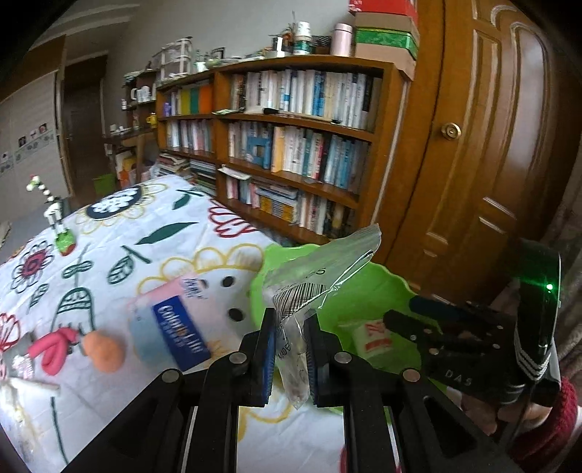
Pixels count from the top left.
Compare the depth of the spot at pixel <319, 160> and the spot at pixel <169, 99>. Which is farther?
spot at pixel <169, 99>

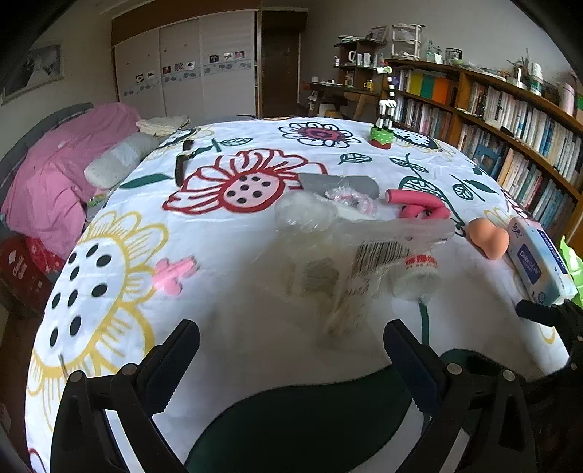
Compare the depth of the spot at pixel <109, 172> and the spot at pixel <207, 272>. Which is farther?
spot at pixel <109, 172>

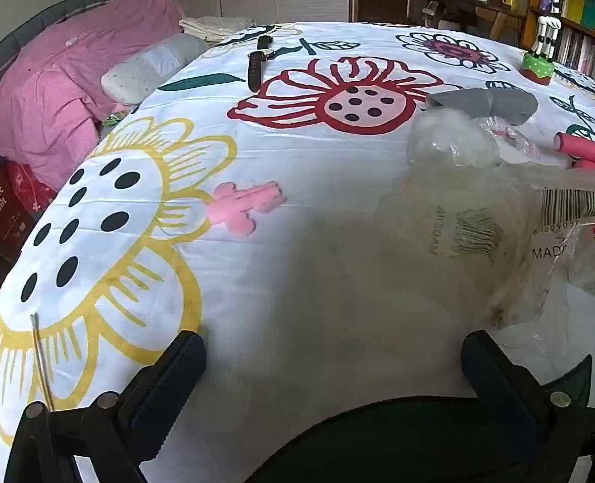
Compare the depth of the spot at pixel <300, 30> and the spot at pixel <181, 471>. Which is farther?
spot at pixel <300, 30>

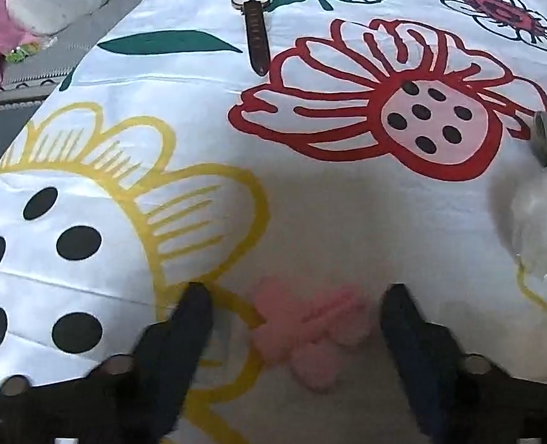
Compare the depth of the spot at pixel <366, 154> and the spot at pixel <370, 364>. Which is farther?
spot at pixel <366, 154>

